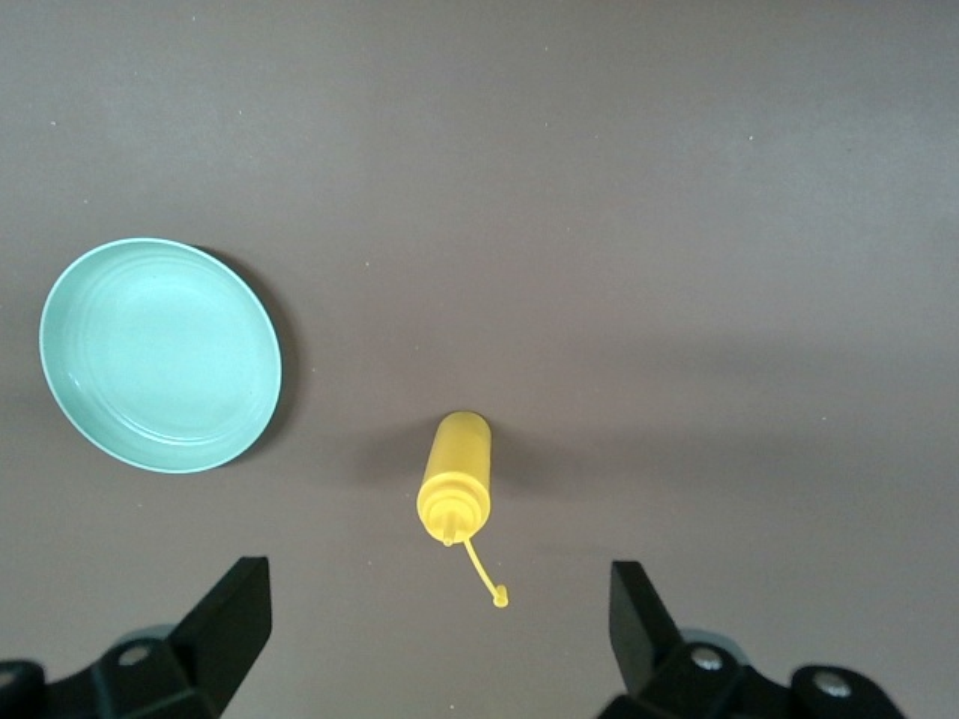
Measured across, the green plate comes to 0.198 meters.
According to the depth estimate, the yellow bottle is 0.365 meters from the camera.
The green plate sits 0.490 meters from the camera.
